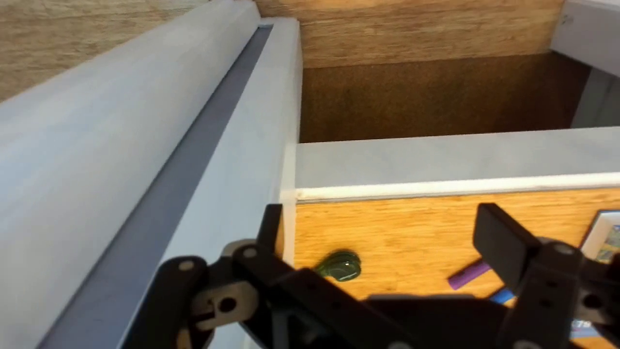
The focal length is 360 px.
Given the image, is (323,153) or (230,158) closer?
(230,158)

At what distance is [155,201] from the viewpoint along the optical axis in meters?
0.281

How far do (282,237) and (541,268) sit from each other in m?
0.089

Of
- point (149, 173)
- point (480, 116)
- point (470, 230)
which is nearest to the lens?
point (149, 173)

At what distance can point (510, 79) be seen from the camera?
111.5cm

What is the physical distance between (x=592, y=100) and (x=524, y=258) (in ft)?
4.153

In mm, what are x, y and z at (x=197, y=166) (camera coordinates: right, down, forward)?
(-102, -10, 316)

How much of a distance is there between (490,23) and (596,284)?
112.9 centimetres

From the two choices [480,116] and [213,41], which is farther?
[480,116]

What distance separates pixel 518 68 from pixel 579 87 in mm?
218

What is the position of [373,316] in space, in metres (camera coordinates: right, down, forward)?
(0.013, 0.031, 0.078)

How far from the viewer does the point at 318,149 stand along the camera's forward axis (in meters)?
0.564

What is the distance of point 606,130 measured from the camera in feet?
1.846

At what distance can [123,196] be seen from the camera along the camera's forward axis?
0.265 meters

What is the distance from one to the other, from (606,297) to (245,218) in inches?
7.44

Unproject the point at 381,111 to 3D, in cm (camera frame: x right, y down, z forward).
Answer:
(22.6, -21.7, 116.5)

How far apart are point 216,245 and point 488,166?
0.413m

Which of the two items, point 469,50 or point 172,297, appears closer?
point 172,297

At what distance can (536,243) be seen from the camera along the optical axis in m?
0.124

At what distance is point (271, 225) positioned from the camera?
13.6 centimetres

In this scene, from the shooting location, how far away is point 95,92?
0.320m

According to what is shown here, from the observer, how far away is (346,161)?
525 millimetres

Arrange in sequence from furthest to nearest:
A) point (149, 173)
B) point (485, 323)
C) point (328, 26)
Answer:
point (328, 26) → point (149, 173) → point (485, 323)
